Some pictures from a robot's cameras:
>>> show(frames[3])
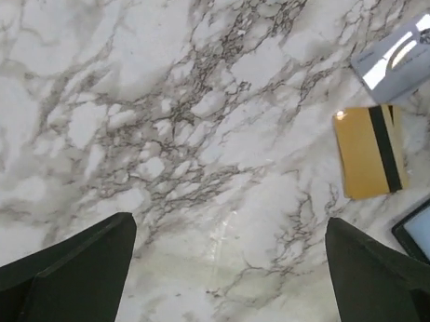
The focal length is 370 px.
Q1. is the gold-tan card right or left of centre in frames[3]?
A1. Right.

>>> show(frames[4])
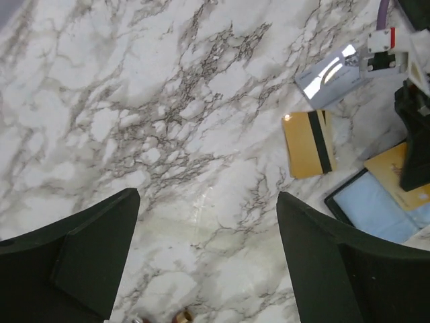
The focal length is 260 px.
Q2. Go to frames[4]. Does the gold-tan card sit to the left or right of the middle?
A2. Right.

